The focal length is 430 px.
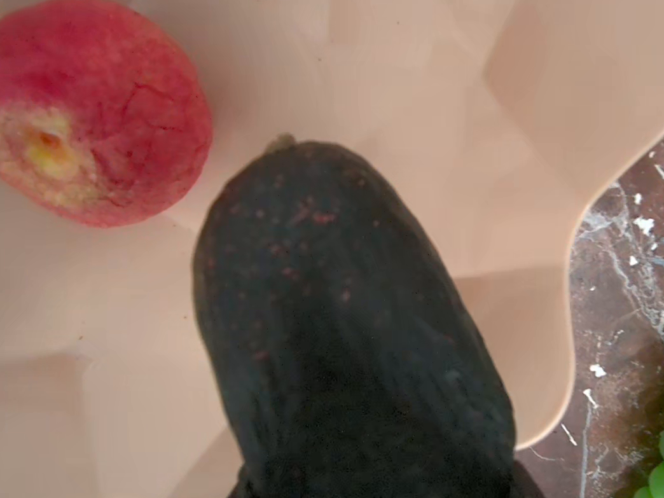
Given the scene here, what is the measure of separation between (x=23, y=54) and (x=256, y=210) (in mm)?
79

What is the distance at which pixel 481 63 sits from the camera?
125mm

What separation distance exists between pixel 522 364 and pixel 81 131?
0.427ft

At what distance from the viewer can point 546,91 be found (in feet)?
0.366

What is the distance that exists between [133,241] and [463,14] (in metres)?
0.136

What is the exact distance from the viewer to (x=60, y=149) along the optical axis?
0.369ft

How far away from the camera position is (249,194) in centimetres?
6.8

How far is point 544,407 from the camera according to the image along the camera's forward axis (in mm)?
117

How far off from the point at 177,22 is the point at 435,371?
0.446 feet

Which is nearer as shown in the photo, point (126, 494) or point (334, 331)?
point (334, 331)

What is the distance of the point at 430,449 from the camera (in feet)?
0.235

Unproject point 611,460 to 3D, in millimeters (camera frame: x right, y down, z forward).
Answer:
(145, 102, 205)

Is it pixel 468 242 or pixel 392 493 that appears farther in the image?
pixel 468 242

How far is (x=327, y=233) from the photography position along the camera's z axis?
0.216 feet

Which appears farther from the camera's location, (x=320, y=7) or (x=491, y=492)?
(x=320, y=7)

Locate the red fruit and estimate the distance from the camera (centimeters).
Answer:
[85, 110], 10.9 centimeters

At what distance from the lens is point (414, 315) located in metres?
0.069

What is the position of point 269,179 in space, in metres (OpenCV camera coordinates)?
(-0.009, -0.010, 0.068)

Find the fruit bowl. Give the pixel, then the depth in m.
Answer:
(475, 80), 0.128 m
